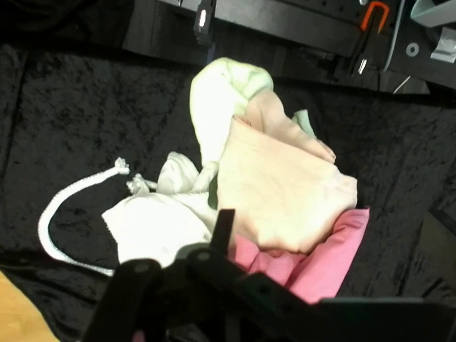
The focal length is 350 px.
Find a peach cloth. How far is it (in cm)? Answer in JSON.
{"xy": [289, 193], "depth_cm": 46.2}
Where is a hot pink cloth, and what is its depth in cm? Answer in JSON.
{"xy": [310, 274], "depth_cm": 43.4}
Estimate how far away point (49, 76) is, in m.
0.49
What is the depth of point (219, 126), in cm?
49.5
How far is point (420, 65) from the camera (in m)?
0.52
